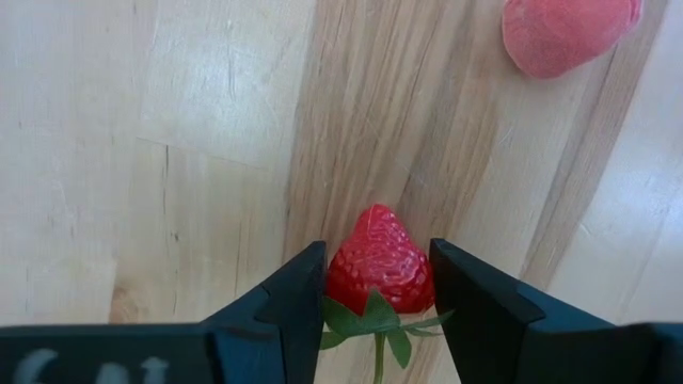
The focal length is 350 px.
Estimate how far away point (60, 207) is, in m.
0.108
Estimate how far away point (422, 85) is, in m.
0.106
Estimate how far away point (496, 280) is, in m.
0.075
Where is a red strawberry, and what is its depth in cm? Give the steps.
Position in the image: (380, 262)
Endpoints: (344, 243), (434, 300)
Size in pixels = √((434 − 344)² + (300 − 243)²) = 107 px
True size ≈ 3.0 cm
Depth = focal length × true size ÷ size in pixels = 350 × 3.0 ÷ 107 = 9.8 cm
